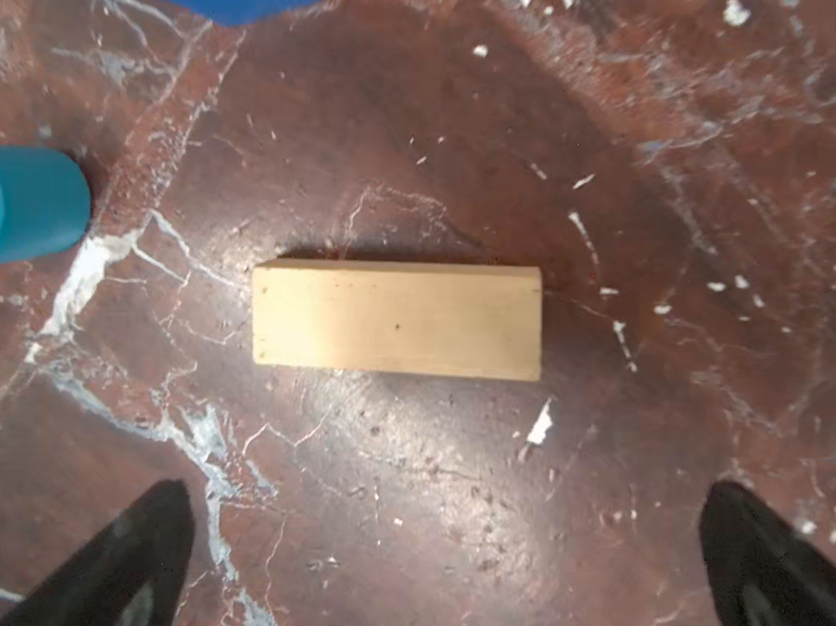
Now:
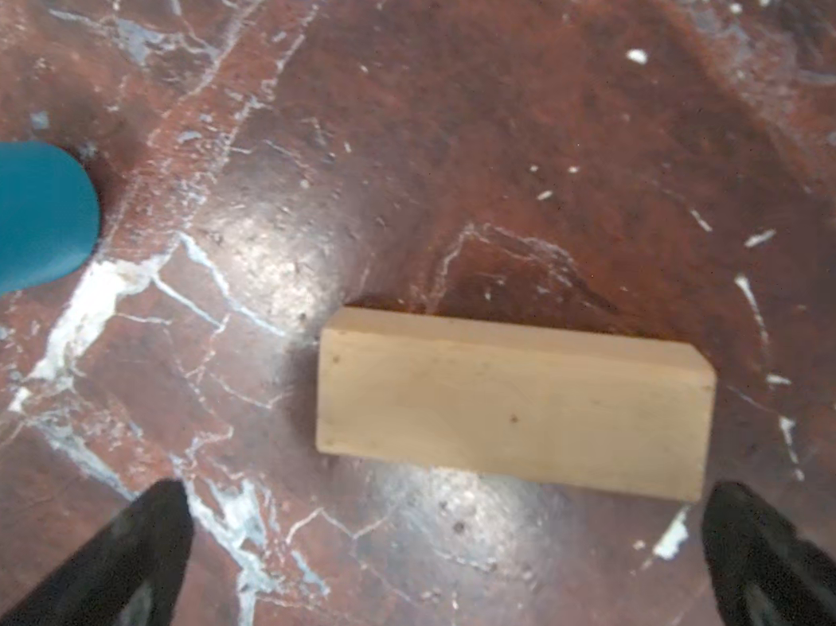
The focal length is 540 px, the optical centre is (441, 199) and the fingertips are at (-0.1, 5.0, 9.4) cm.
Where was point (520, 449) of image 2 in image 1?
[404, 349]
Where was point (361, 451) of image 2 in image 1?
[287, 362]
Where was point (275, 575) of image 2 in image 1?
[235, 482]
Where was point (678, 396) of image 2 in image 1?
[515, 298]
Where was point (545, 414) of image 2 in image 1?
[420, 321]
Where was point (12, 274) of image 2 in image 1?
[25, 241]
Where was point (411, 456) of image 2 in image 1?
[325, 364]
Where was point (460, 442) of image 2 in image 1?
[359, 347]
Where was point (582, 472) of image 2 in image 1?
[451, 364]
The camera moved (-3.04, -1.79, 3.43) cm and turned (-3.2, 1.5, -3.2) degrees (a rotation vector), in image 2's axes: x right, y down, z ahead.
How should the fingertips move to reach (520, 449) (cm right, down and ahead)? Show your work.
Match in image 1: (404, 349)
Lens distortion: small
Corrected for the turn = (404, 349) rotated by (3.2, -1.5, 3.2) degrees = (383, 315)
Shift in x = 383 − 520 = -137 px
Pixels from centre = 383 − 441 = -58 px
Depth = (focal length × move right − pixels from centre × move ahead) ÷ shift = (540 × (-3.04) − (-58) × 3.43) ÷ (-137) = (-1641.6 − (-198.94)) ÷ (-137) = -1442.66 ÷ (-137) = 10.5 cm
Right of the camera ≈ 1.5 cm
Down from the camera ≈ 4.6 cm
From the fingertips = (right, down, depth) − fingertips = (1.5, 4.6, 10.5) − (-0.1, 5.0, 9.4) = (1.6, -0.4, 1.1) cm
Is that point where the fingertips would close? maybe
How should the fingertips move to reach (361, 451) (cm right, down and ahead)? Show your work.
Match in image 1: (287, 362)
Lens distortion: small
Corrected for the turn = (287, 362) rotated by (3.2, -1.5, 3.2) degrees = (266, 322)
Shift in y = 322 − 451 = -129 px
Pixels from centre = 322 − 199 = 123 px
Depth = (focal length × move down − pixels from centre × move ahead) ÷ shift = (540 × (-1.79) − 123 × 3.43) ÷ (-129) = (-966.6 − 421.89) ÷ (-129) = -1388.49 ÷ (-129) = 10.8 cm
Right of the camera ≈ -1.6 cm
Down from the camera ≈ 4.7 cm
From the fingertips = (right, down, depth) − fingertips = (-1.6, 4.7, 10.8) − (-0.1, 5.0, 9.4) = (-1.5, -0.3, 1.4) cm
Is that point where the fingertips would close? maybe
